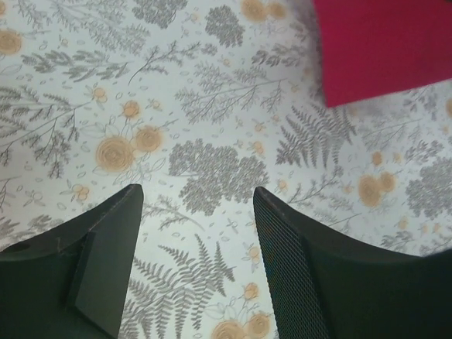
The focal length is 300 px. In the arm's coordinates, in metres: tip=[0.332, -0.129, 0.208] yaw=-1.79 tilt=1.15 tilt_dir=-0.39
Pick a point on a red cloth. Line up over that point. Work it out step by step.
Red cloth: pixel (385, 17)
Spot straight below the gripper: (131, 213)
Error right in the picture ≈ 0.283 m
Error up in the picture ≈ 0.242 m
Picture right, in the arm's axes = (cos(yaw), sin(yaw)) = (cos(-1.79), sin(-1.79)) = (-0.217, -0.976)
Picture up, in the arm's axes = (-sin(yaw), cos(yaw)) = (0.976, -0.217)
Move = error right · picture right + error up · picture up = 0.283 · (-0.217, -0.976) + 0.242 · (0.976, -0.217) = (0.175, -0.329) m
Target = tip + move = (0.332, -0.129) + (0.175, -0.329) = (0.507, -0.458) m
Distance to move = √(0.175² + (-0.329)²) = 0.373 m
Lined up before the move (within 0.02 m)? 0.373 ≥ 0.02, so no
